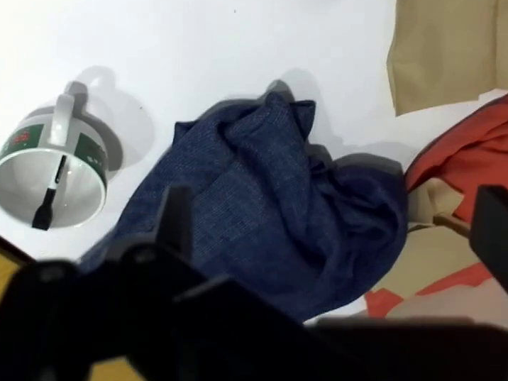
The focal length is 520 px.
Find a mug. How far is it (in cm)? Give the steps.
Location: (19, 183)
Endpoints: (30, 115), (69, 226)
Size in pixels = sqrt((69 - 30)^2 + (226 - 115)^2) = 118 px
True size: about 13.6 cm
Distance from the camera = focal length * true size / size in pixels = 520 * 13.6 / 118 = 59.9 cm
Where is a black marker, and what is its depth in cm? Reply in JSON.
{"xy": [45, 210], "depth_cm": 60.5}
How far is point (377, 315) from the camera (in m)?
0.84
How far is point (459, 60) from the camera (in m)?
0.61
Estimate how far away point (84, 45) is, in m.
0.55
